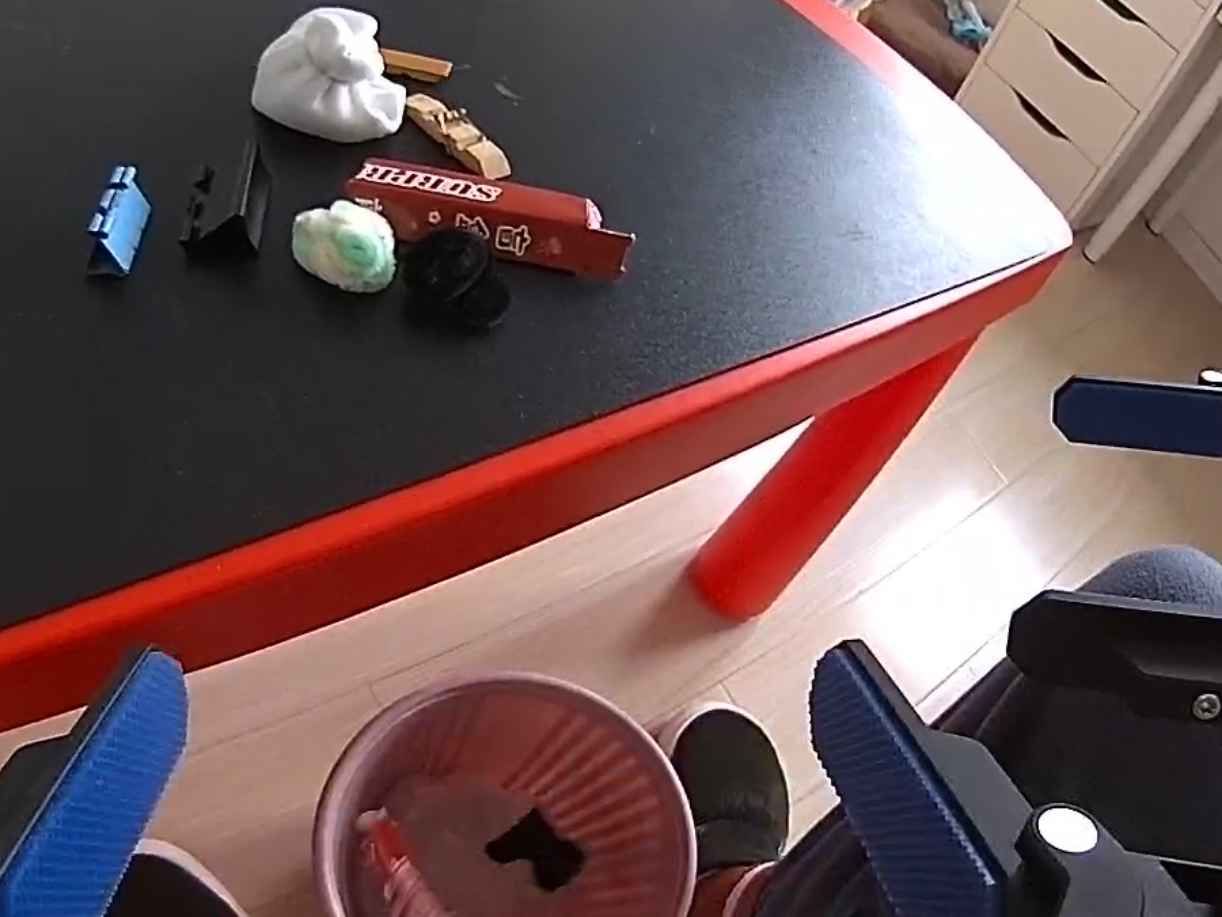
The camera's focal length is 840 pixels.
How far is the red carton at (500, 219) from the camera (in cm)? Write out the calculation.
Physical size ≈ 9.5 cm
Edges: (346, 191), (631, 243)
Size in pixels = sqrt((631 - 346)^2 + (243 - 191)^2) = 290 px
Distance from the camera = focal length * physical size / size in pixels = 840 * 9.5 / 290 = 27.5 cm
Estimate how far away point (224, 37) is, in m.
0.33
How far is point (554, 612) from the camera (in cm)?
71.9
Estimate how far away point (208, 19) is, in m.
0.33
